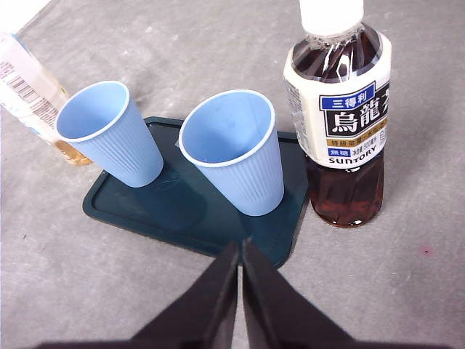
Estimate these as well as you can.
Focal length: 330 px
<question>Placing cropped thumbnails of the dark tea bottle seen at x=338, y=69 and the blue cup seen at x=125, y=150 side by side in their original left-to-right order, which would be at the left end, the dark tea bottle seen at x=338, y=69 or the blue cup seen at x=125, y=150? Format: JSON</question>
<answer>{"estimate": "the blue cup"}</answer>
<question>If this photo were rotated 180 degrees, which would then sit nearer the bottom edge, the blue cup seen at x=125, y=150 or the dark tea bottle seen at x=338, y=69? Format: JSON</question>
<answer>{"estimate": "the dark tea bottle"}</answer>
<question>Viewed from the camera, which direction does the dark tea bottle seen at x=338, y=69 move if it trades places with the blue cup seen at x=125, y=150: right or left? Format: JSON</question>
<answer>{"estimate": "left"}</answer>
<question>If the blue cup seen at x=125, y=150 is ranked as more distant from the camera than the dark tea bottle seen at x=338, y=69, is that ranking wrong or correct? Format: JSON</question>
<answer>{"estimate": "correct"}</answer>
